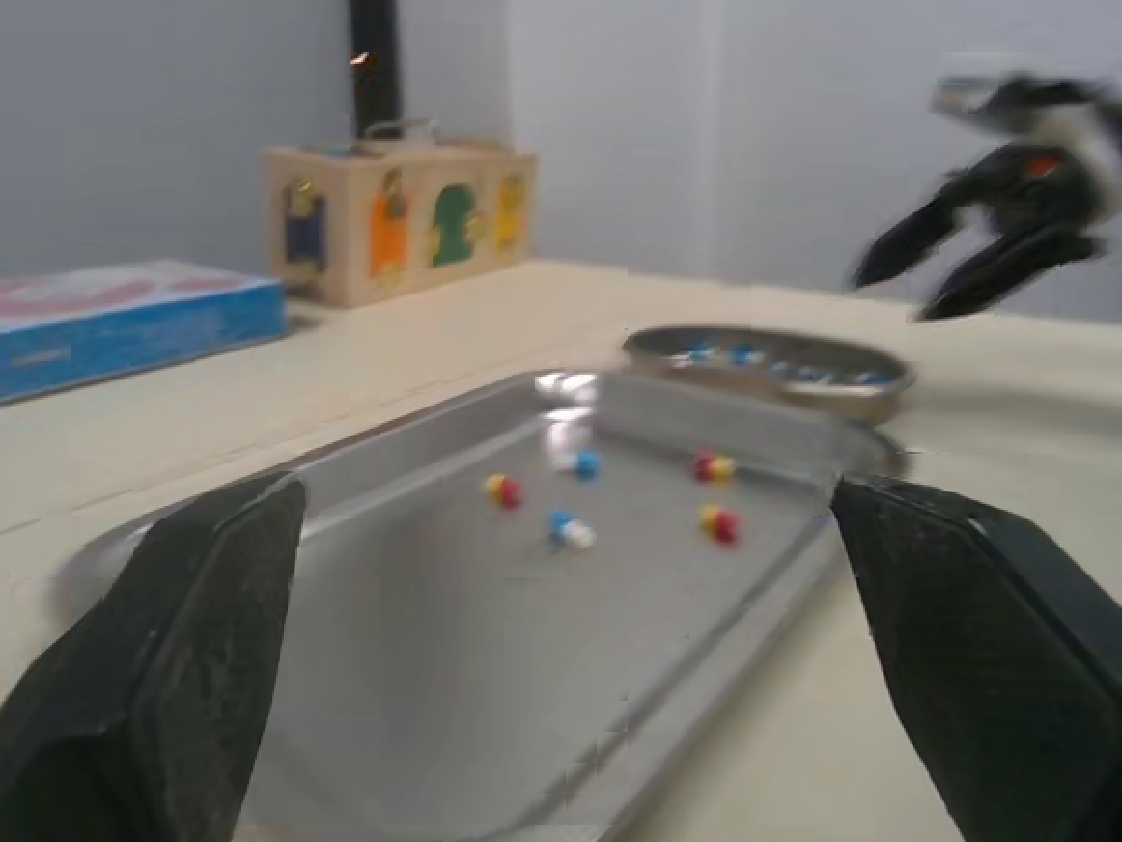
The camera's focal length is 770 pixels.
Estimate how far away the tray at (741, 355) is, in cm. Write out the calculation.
Actual size ≈ 16.9 cm
Edge pixels: (637, 332), (902, 393)
Size in the image = sqrt((902 - 637)^2 + (393 - 332)^2) = 272 px
Depth = focal length * actual size / size in the image = 770 * 16.9 / 272 = 47.8 cm
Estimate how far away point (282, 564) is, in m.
0.091
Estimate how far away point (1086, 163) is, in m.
0.365
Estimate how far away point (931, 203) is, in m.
0.401
